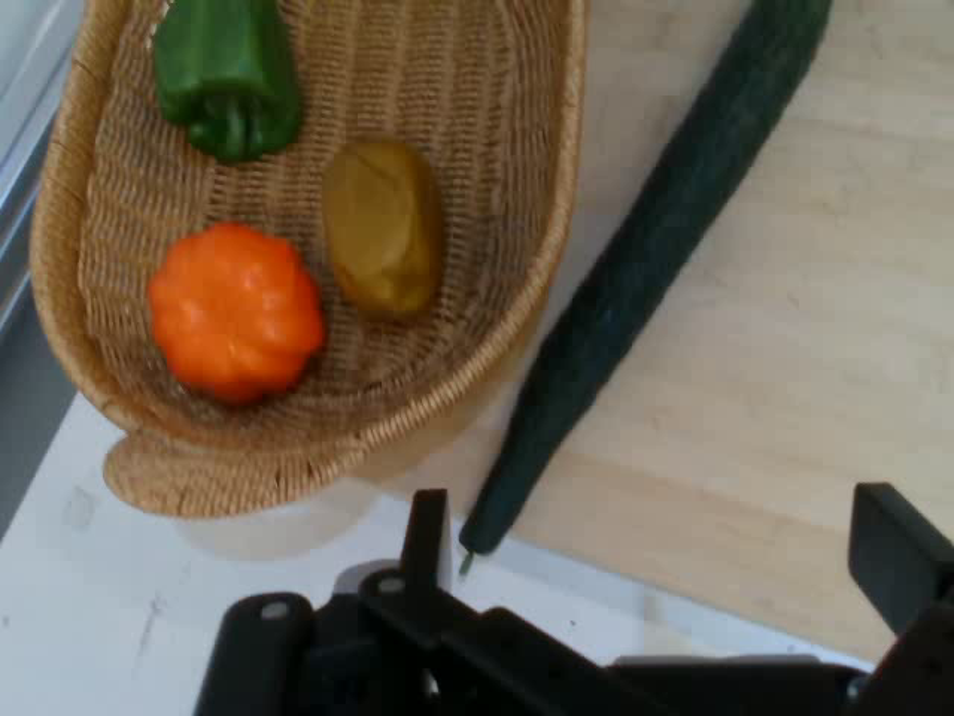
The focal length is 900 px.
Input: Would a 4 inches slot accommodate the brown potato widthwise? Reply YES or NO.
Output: YES
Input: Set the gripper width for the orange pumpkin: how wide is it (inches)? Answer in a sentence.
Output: The orange pumpkin measures 3.0 inches across.
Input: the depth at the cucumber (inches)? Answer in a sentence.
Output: The estimated depth of the cucumber from the camera is 16.4 inches.
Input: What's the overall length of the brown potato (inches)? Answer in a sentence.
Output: The longest visible dimension of the brown potato is 3.3 inches.
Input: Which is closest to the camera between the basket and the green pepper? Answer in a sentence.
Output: In this photo, of the basket and the green pepper, the one closer to the camera is the basket.
